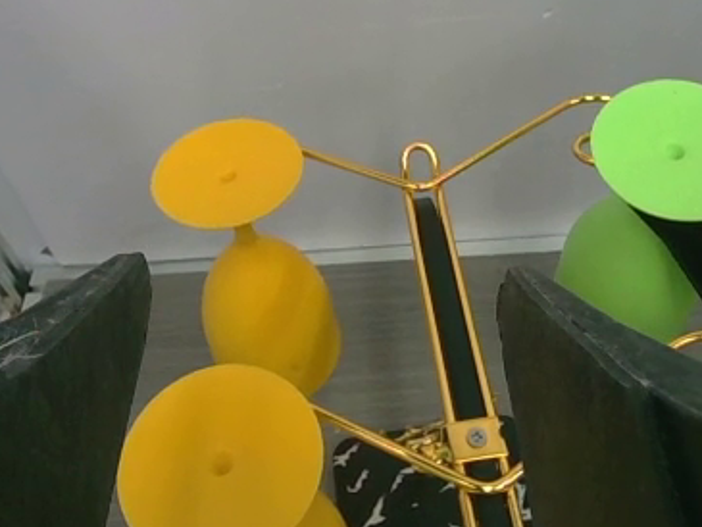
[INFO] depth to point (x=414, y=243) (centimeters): 35
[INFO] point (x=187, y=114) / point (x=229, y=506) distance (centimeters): 37
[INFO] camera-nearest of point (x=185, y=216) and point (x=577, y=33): point (x=185, y=216)
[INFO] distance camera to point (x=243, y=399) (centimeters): 29
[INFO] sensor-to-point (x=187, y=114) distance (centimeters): 57
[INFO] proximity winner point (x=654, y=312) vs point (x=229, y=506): point (x=229, y=506)
